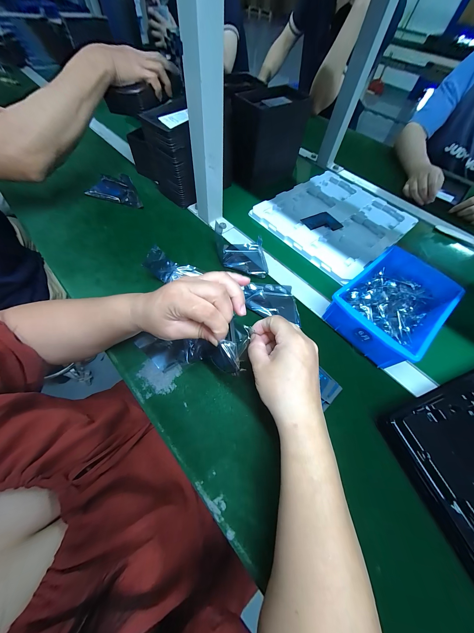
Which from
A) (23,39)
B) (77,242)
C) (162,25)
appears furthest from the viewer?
(162,25)

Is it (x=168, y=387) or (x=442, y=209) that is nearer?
(x=168, y=387)

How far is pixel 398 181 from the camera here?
0.804 metres

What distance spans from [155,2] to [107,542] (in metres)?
1.978

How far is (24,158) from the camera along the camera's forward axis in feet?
1.129

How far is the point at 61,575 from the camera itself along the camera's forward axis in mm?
147

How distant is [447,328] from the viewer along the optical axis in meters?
0.370

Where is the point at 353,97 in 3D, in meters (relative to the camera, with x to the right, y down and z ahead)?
(0.288, -0.542, 0.517)

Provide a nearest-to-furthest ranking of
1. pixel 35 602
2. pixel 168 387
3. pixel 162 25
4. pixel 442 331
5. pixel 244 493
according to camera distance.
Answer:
pixel 35 602 → pixel 244 493 → pixel 168 387 → pixel 442 331 → pixel 162 25

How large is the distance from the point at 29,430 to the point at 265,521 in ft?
0.839

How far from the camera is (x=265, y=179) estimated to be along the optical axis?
57.5 centimetres

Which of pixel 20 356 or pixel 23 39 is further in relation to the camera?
pixel 23 39

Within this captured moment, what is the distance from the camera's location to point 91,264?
382 millimetres

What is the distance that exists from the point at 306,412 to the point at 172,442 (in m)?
0.172

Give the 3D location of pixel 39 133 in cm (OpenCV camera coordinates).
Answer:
(-32.7, -30.2, 34.6)

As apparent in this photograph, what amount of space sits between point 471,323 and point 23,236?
1.174m

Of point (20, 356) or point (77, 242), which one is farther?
point (77, 242)

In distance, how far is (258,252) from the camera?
1.410 feet

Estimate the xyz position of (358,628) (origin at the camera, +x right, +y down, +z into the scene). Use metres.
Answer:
(0.078, 0.200, 0.134)

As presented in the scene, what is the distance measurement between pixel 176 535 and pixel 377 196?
2.592ft

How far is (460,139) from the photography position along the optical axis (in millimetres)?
677

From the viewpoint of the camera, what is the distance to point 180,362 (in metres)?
0.305

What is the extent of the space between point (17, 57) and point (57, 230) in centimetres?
117.2
